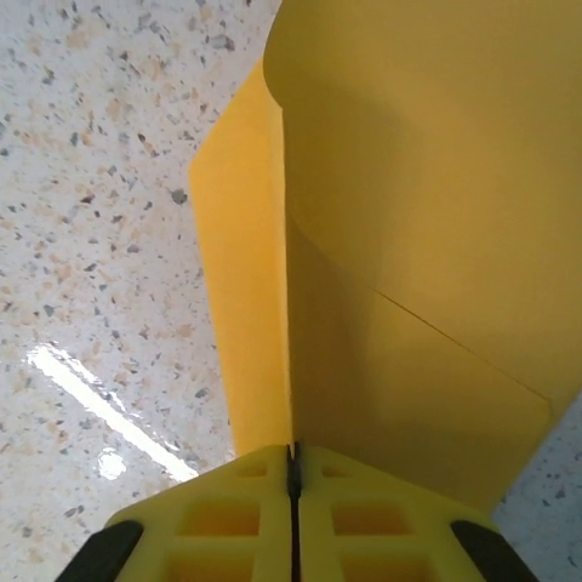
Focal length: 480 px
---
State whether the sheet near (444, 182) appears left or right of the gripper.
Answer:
right
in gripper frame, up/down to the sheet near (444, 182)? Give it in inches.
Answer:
up by 2.0
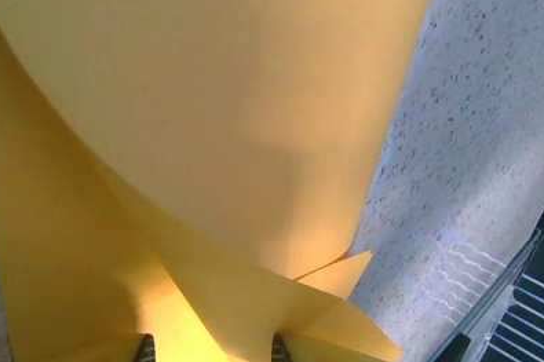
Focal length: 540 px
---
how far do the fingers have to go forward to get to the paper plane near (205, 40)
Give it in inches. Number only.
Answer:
0.3
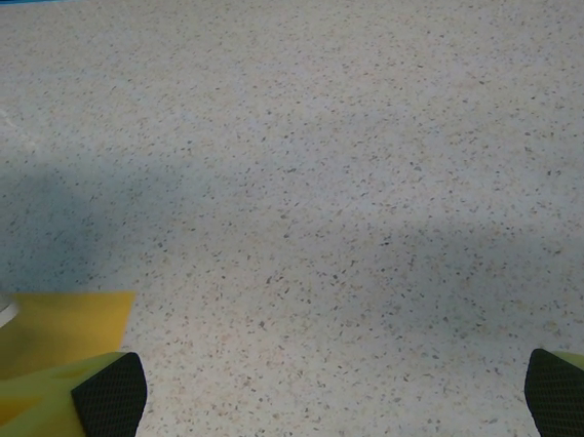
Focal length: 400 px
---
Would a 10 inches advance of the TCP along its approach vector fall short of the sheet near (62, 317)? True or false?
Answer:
False.
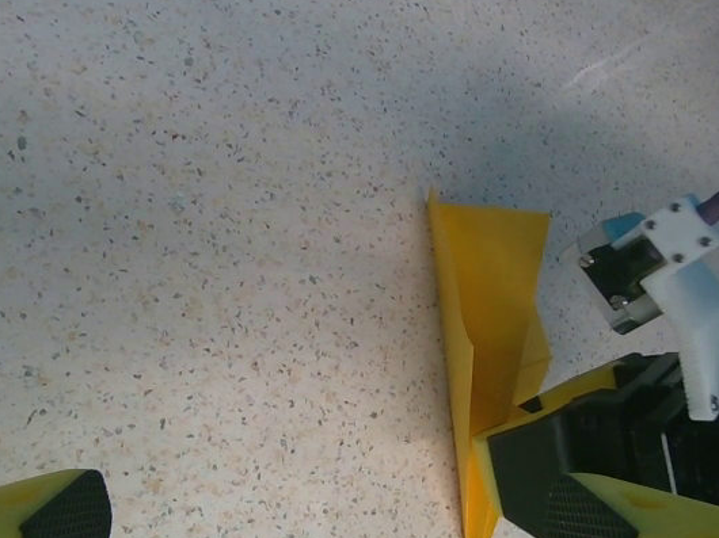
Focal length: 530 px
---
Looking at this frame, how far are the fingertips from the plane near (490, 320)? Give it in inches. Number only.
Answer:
9.2
